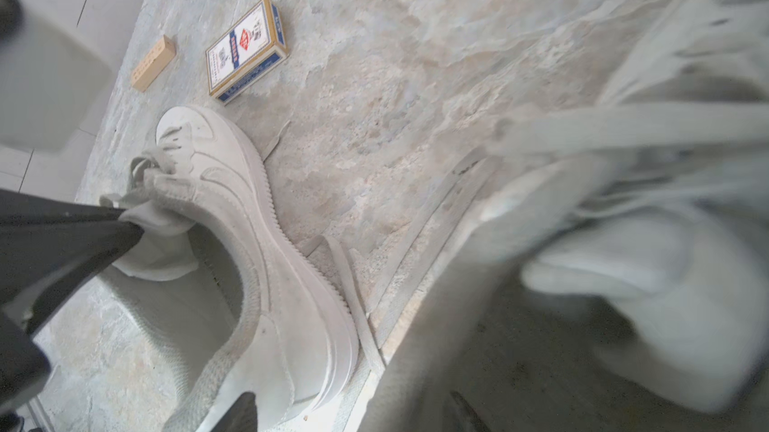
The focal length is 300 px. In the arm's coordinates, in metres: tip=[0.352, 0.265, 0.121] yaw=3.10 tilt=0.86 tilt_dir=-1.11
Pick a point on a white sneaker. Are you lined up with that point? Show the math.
White sneaker: at (245, 320)
Spot straight below the gripper: (432, 365)
Offset right in the picture ≈ -0.073 m
Offset up in the picture ≈ 0.024 m
Picture right, in the arm's axes = (cos(yaw), sin(yaw)) = (cos(3.10), sin(3.10)) = (-0.999, 0.042)
Picture up, in the arm's axes = (-sin(yaw), cos(yaw)) = (-0.042, -0.999)
Move = offset right · picture right + offset up · picture up = -0.073 · (-0.999, 0.042) + 0.024 · (-0.042, -0.999) = (0.072, -0.027) m
Goal = tip + move = (0.352, 0.265) + (0.072, -0.027) = (0.424, 0.238) m
Length of the move = √(0.072² + (-0.027)²) = 0.077 m
Lined up (within 0.02 m)? 0.077 ≥ 0.02, so no
